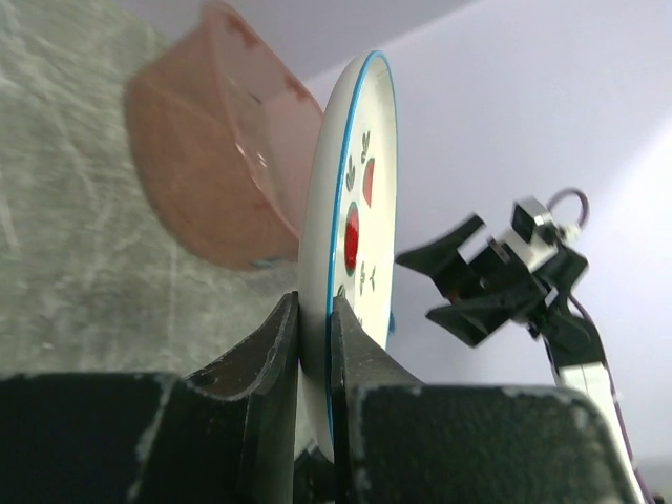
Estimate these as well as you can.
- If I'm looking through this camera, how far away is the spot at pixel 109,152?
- 47.7 cm
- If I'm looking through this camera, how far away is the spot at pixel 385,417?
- 3.2 cm
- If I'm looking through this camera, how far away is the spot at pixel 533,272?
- 49.2 cm
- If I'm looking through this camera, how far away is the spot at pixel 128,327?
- 42.7 cm
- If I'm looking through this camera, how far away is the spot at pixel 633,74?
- 74.0 cm
